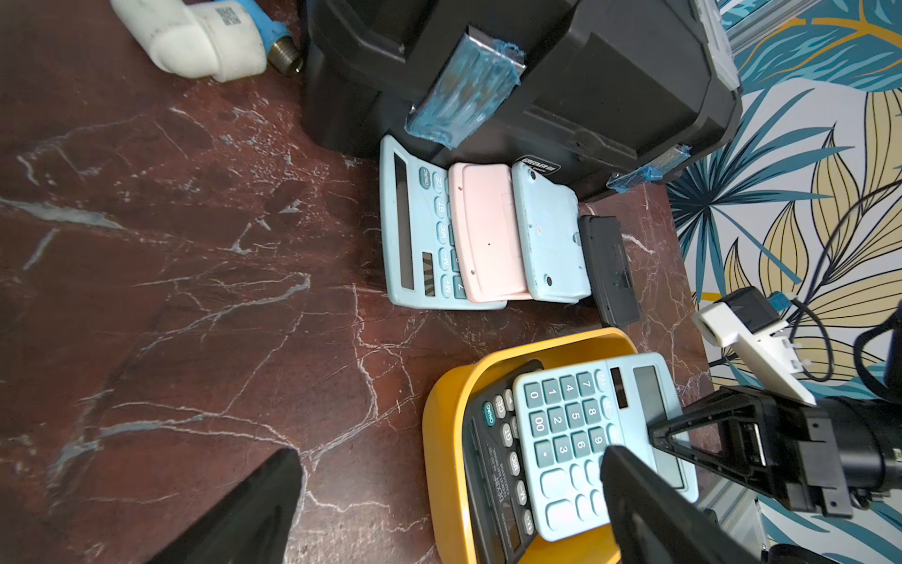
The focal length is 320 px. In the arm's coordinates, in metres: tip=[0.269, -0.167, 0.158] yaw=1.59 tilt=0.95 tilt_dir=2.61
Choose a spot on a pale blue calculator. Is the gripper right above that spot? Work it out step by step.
Pale blue calculator: at (424, 280)
Where the gripper would land: (319, 418)
Offset right in the image ≈ 0.061 m
Offset up in the image ≈ 0.092 m
Image right, in the arm's axes = (cos(yaw), sin(yaw)) = (cos(1.59), sin(1.59)) = (-0.019, 1.000)
Image up, in the arm's axes = (-sin(yaw), cos(yaw)) = (-1.000, -0.019)
Move = offset right × image right + offset up × image up = 0.061 × (-0.019, 1.000) + 0.092 × (-1.000, -0.019) = (-0.093, 0.059) m
Target = tip + move = (0.269, -0.167) + (-0.093, 0.059) = (0.176, -0.108) m
Length of the move = √((-0.093)² + 0.059²) = 0.110 m
Lined up (within 0.02 m)? 0.110 ≥ 0.02, so no
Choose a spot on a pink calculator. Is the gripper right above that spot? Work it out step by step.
Pink calculator: at (484, 216)
Where the gripper would land: (319, 418)
Offset right in the image ≈ 0.111 m
Offset up in the image ≈ 0.153 m
Image right, in the arm's axes = (cos(yaw), sin(yaw)) = (cos(1.59), sin(1.59)) = (-0.019, 1.000)
Image up, in the arm's axes = (-sin(yaw), cos(yaw)) = (-1.000, -0.019)
Move = offset right × image right + offset up × image up = 0.111 × (-0.019, 1.000) + 0.153 × (-1.000, -0.019) = (-0.155, 0.108) m
Target = tip + move = (0.269, -0.167) + (-0.155, 0.108) = (0.114, -0.059) m
Length of the move = √((-0.155)² + 0.108²) = 0.189 m
Lined up (within 0.02 m)? 0.189 ≥ 0.02, so no
